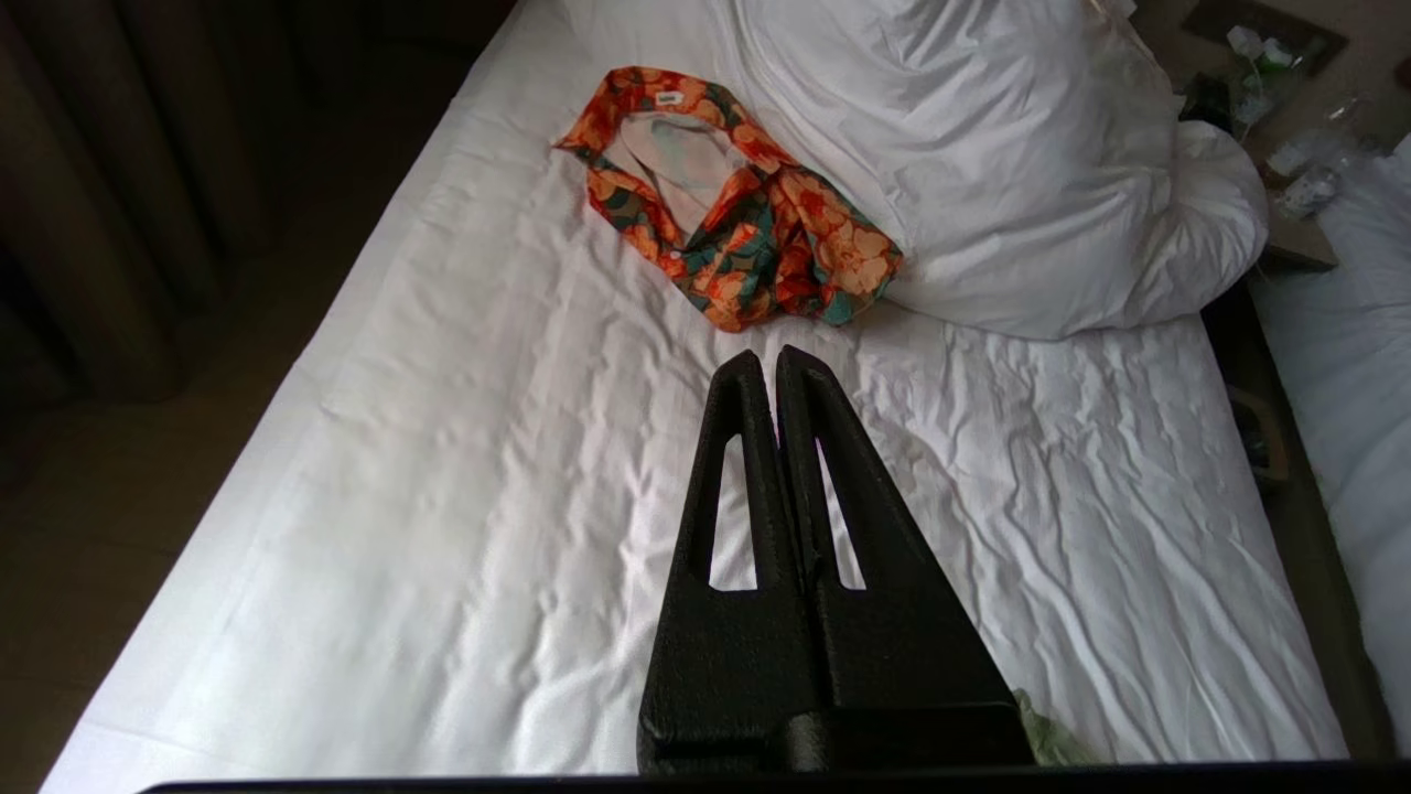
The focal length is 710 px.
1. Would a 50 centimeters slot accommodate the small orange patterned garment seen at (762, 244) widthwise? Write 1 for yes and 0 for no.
1
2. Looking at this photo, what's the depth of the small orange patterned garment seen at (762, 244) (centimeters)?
82.2
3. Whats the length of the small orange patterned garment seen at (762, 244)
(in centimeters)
44.6
